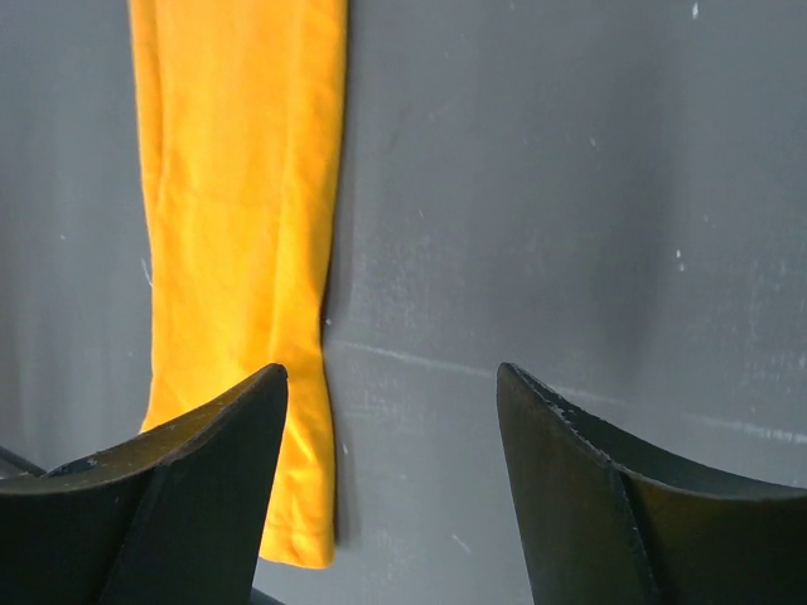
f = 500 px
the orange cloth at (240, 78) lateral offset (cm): left 8.5
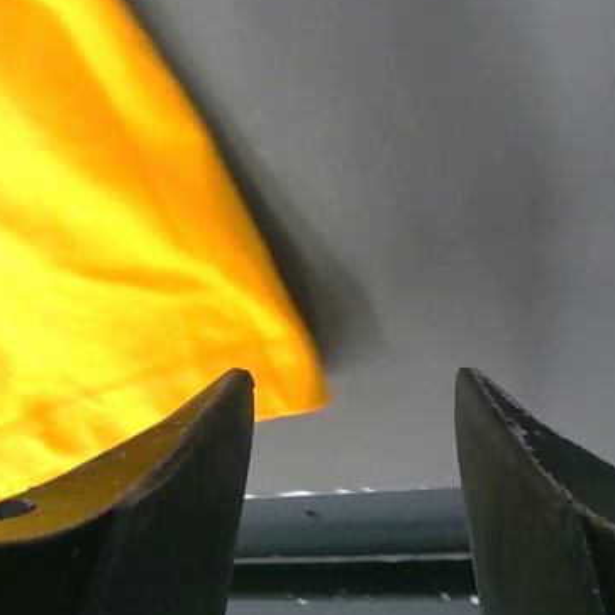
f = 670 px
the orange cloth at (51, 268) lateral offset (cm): left 8.8
